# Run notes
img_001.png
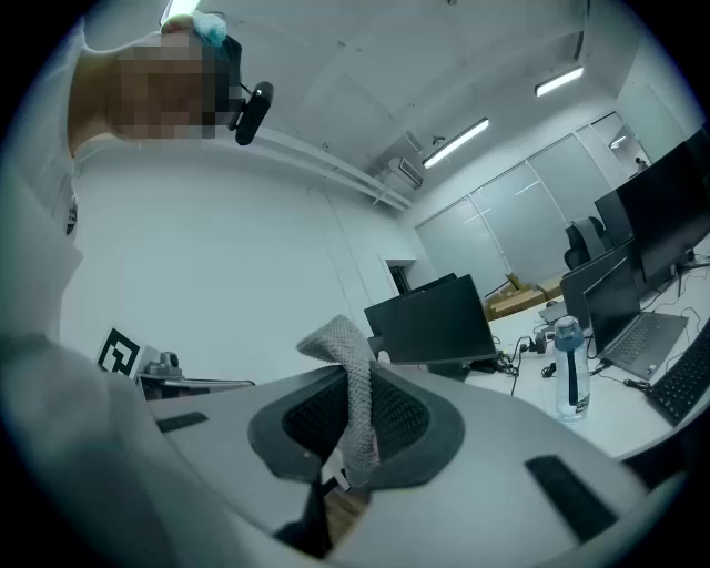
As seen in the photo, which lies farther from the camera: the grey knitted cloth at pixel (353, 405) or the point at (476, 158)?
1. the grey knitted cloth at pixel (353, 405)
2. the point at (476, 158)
2. the point at (476, 158)
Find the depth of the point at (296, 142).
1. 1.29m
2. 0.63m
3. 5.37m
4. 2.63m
1. 1.29m
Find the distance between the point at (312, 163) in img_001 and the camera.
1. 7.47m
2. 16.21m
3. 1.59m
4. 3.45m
3. 1.59m
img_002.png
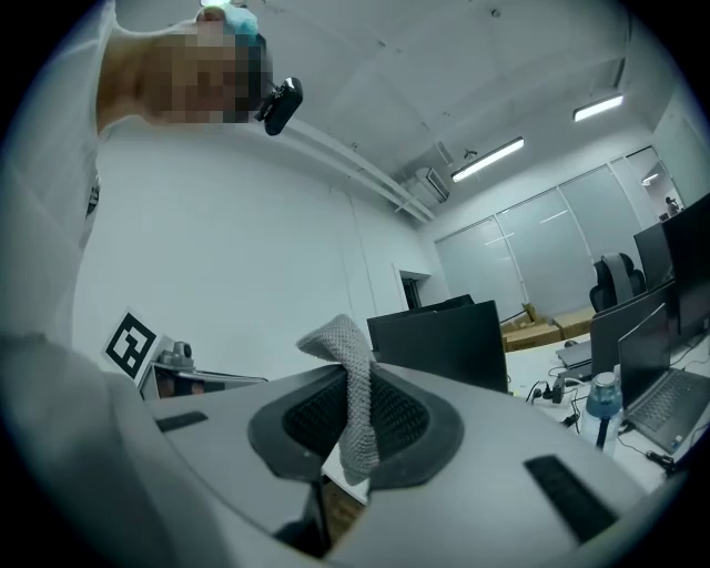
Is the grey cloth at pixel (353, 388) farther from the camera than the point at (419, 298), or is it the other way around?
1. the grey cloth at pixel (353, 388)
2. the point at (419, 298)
2. the point at (419, 298)
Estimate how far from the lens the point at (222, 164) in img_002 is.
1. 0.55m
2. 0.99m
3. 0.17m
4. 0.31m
2. 0.99m
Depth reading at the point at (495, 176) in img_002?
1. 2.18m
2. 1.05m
1. 2.18m
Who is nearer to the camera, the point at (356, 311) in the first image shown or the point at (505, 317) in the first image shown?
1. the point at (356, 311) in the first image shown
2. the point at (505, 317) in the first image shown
2. the point at (505, 317) in the first image shown
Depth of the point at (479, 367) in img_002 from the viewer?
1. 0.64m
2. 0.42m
2. 0.42m
